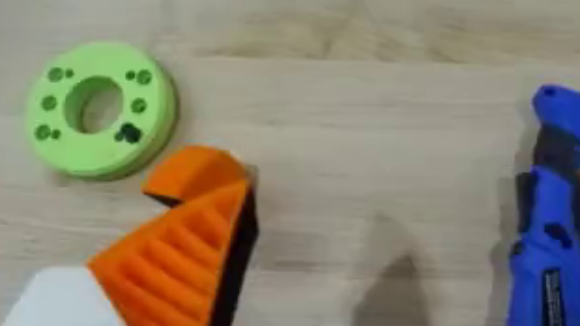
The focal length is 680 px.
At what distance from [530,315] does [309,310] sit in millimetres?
130

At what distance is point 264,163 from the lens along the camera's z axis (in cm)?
43.7

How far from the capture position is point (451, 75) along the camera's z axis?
1.395 feet

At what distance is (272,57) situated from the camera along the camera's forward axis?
45.5 centimetres

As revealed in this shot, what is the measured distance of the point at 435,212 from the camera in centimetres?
40.5

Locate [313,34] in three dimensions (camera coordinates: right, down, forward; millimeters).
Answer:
(16, -85, 453)

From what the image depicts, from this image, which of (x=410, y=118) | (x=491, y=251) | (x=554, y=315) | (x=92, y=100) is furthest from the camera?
(x=92, y=100)

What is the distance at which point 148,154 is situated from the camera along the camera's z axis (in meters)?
0.444

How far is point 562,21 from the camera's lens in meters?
0.419

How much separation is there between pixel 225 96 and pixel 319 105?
62 millimetres

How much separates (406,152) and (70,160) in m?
0.204

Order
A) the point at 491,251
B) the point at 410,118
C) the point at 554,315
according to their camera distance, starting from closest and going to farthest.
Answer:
1. the point at 554,315
2. the point at 491,251
3. the point at 410,118

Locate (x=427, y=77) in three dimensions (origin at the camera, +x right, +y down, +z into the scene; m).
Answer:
(0.088, -0.055, 0.429)

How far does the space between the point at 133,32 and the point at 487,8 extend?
23.7 cm

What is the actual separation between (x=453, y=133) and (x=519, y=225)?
75 millimetres

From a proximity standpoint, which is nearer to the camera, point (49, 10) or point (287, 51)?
point (287, 51)

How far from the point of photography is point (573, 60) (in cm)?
41.1

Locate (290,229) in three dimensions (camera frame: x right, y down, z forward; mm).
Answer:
(2, 40, 422)

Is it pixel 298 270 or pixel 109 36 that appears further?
pixel 109 36

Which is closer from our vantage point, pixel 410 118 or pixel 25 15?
pixel 410 118

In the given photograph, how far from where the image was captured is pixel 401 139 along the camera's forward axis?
1.384 ft

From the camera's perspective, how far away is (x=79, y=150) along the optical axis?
441mm

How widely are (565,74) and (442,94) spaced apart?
0.079m
